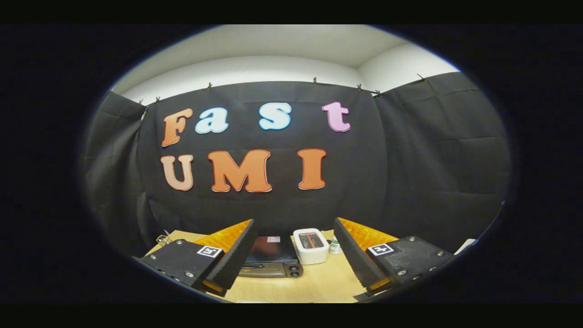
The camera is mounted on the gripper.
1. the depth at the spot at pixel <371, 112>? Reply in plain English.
Looks like 1.028 metres.
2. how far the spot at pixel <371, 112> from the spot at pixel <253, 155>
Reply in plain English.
The distance is about 0.996 metres.
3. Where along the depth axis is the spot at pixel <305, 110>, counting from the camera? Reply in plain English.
0.945 metres or so.
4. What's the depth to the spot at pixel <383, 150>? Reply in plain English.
About 1.027 metres.
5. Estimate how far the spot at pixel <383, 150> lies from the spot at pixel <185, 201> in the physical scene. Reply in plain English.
1.581 metres
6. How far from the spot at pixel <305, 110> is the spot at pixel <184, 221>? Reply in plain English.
Roughly 1.317 metres in a straight line.
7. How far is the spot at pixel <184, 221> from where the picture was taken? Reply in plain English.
I'd say 0.853 metres.
